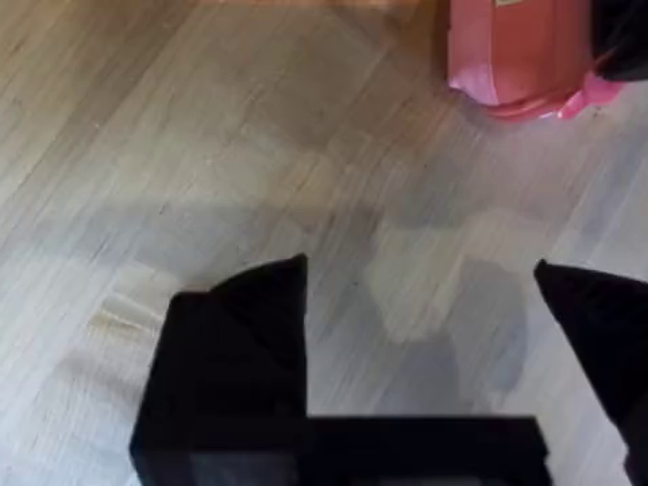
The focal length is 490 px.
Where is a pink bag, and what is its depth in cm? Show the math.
Location: (517, 56)
Edge pixels: (447, 60), (593, 60)
Span in pixels = 593 - 447 = 146 px
Physical span ≈ 6.5 cm
Distance = focal length × physical span / span in pixels = 490 × 6.5 / 146 = 21.8 cm
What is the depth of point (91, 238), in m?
0.230
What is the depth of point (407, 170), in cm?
26.1
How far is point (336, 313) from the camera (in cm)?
24.6
